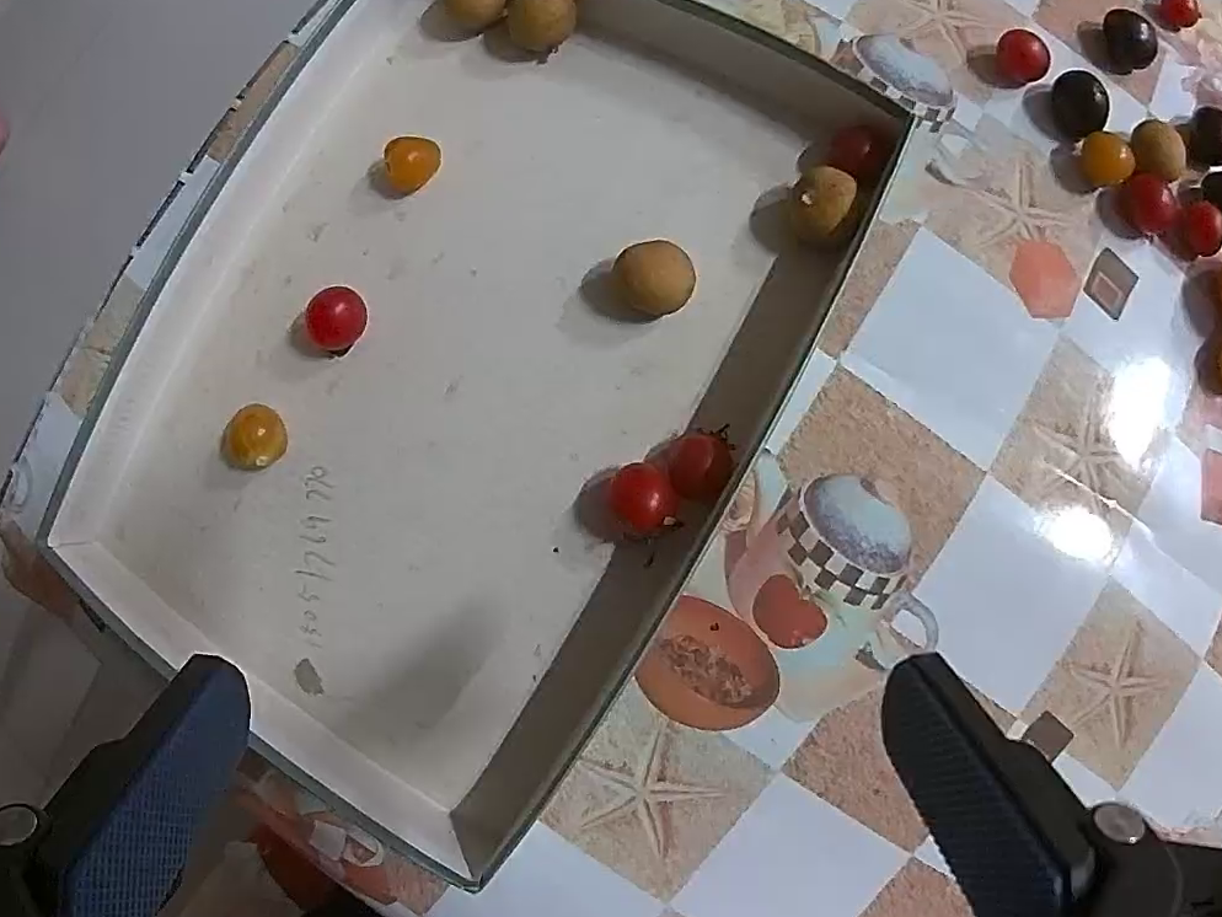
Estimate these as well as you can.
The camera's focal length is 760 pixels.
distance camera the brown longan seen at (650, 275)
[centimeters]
Estimated at 23.2 cm.
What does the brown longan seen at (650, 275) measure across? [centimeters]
Best guess: 2.4 cm.
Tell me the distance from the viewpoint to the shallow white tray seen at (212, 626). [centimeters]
The depth is 26.2 cm.
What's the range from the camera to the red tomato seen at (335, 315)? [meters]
0.245 m or so.
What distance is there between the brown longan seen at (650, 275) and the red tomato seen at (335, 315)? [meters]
0.106 m
